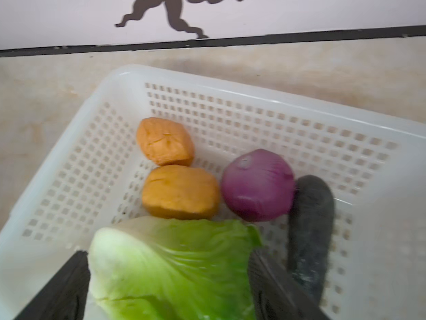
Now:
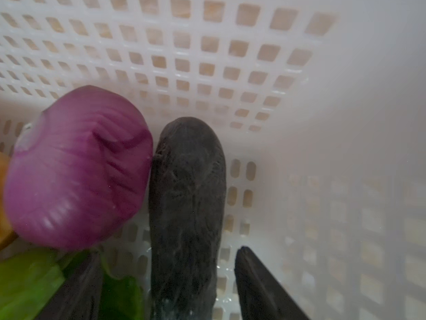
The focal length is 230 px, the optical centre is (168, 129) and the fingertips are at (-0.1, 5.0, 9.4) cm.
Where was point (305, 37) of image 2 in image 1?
[384, 149]
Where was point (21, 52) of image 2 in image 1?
[224, 126]
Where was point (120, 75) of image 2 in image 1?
[273, 145]
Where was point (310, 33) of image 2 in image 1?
[387, 148]
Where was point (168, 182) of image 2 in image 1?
[303, 200]
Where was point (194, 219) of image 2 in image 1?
[318, 221]
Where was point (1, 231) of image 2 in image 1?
[216, 206]
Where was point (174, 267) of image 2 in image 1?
[306, 242]
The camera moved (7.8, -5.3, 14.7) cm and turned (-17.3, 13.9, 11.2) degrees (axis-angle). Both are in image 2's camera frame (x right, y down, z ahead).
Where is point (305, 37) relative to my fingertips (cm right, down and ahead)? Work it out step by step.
Same point in image 1: (384, 149)
Lens distortion: small, but non-square pixels can throw off triangulation
Depth by eye ≈ 7.6 cm
Right of the camera ≈ 4.6 cm
Down from the camera ≈ -2.9 cm
From the fingertips = (right, down, depth) - fingertips = (4.6, -2.9, 7.6) - (-0.1, 5.0, 9.4) = (4.7, -7.9, -1.8) cm
Between the fingers? no
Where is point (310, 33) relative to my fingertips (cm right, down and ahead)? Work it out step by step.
Same point in image 1: (387, 148)
Lens distortion: small, but non-square pixels can throw off triangulation
Depth by eye ≈ 7.4 cm
Right of the camera ≈ 4.6 cm
Down from the camera ≈ -2.9 cm
From the fingertips = (right, down, depth) - fingertips = (4.6, -2.9, 7.4) - (-0.1, 5.0, 9.4) = (4.7, -7.9, -2.0) cm
Between the fingers? no
